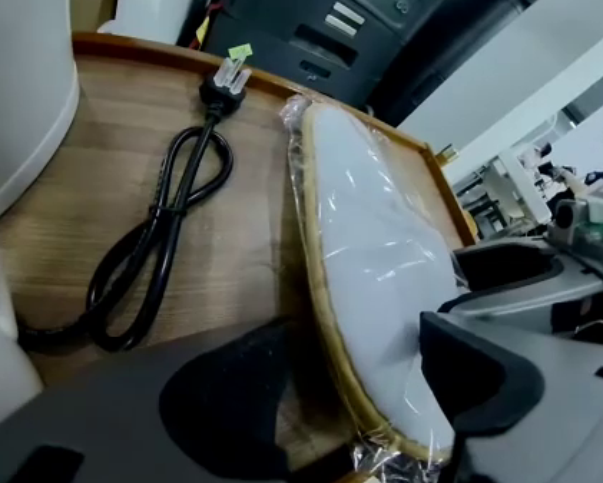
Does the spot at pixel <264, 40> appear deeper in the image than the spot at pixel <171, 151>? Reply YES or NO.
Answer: YES.
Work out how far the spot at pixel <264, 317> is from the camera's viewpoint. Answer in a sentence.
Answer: The scene depth at the spot at pixel <264, 317> is 11.8 cm.
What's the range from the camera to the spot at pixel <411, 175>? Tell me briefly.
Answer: The depth of the spot at pixel <411, 175> is 24.6 cm.
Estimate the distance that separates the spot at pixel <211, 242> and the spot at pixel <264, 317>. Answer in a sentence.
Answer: The Euclidean distance from the spot at pixel <211, 242> to the spot at pixel <264, 317> measures 4.9 cm.
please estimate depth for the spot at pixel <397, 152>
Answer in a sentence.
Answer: From the viewpoint of this photo, the spot at pixel <397, 152> is 25.1 cm away.
